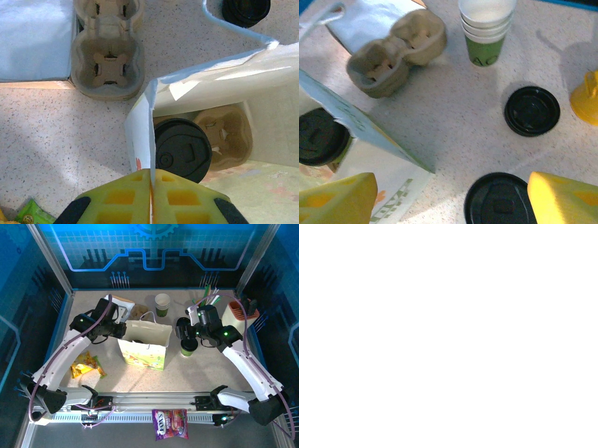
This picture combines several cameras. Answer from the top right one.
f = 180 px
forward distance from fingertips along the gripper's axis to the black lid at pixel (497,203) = 0.069 meters
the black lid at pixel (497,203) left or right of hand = right
